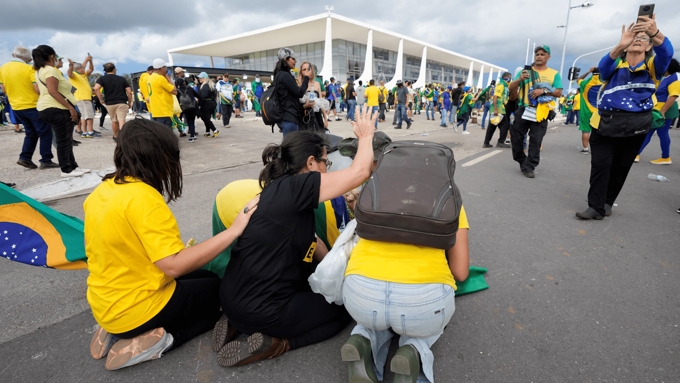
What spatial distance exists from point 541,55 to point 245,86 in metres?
28.8

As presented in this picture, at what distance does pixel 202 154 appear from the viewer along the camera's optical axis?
24.0ft

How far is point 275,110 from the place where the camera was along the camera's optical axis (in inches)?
193

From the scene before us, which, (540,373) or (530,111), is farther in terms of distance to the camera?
(530,111)

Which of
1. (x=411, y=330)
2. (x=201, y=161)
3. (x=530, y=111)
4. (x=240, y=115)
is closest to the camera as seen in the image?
(x=411, y=330)

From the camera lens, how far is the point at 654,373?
5.51ft

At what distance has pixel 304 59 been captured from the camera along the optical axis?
1672 inches

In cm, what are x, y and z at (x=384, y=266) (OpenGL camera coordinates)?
(20, -33, -150)

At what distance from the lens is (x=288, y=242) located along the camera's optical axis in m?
1.68

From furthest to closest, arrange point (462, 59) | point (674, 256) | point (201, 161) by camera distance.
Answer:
point (462, 59), point (201, 161), point (674, 256)

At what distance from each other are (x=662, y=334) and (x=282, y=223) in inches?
89.5

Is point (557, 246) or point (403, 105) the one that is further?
point (403, 105)

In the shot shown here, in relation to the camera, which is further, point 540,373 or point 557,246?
point 557,246

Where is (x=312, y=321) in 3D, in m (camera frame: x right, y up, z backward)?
(-0.15, -0.72, -1.87)

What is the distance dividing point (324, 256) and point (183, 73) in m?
9.13

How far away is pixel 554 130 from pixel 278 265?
15.4 metres

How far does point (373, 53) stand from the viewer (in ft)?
142

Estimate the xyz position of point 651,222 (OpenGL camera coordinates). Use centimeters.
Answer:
(332, -33, -359)

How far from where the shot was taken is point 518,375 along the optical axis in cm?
169

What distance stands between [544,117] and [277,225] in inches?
206

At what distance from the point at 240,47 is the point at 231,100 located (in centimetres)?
4043

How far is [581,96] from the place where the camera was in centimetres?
679

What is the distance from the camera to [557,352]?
1830 millimetres
